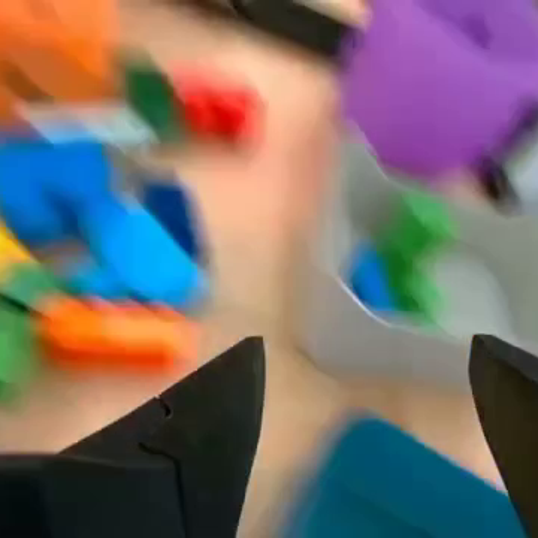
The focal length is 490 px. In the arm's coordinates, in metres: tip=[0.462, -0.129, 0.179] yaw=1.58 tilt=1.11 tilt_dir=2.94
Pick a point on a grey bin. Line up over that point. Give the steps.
Grey bin: pixel (496, 299)
Where the gripper would land: (199, 525)
Gap right in the image: about 0.207 m
Gap up in the image: about 0.182 m
Image right, in the arm's axes = (cos(yaw), sin(yaw)) = (cos(1.58), sin(1.58)) = (-0.009, 1.000)
Image up, in the arm's axes = (-sin(yaw), cos(yaw)) = (-1.000, -0.009)
Move = gap right * image right + gap up * image up = 0.207 * (-0.009, 1.000) + 0.182 * (-1.000, -0.009) = (-0.184, 0.205) m
New position = tip + move = (0.462, -0.129) + (-0.184, 0.205) = (0.278, 0.076) m
Length of the move = sqrt((-0.184)^2 + 0.205^2) = 0.275 m
Lined up to begin with (within 0.02 m)? 0.275 >= 0.02, so no
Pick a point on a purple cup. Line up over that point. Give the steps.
Purple cup: pixel (459, 75)
Where the gripper would land: (199, 525)
Gap right in the image: about 0.106 m
Gap up in the image: about 0.265 m
Image right, in the arm's axes = (cos(yaw), sin(yaw)) = (cos(1.58), sin(1.58)) = (-0.009, 1.000)
Image up, in the arm's axes = (-sin(yaw), cos(yaw)) = (-1.000, -0.009)
Move = gap right * image right + gap up * image up = 0.106 * (-0.009, 1.000) + 0.265 * (-1.000, -0.009) = (-0.266, 0.104) m
New position = tip + move = (0.462, -0.129) + (-0.266, 0.104) = (0.196, -0.025) m
Length of the move = sqrt((-0.266)^2 + 0.104^2) = 0.286 m
Lined up to begin with (within 0.02 m)? 0.286 >= 0.02, so no
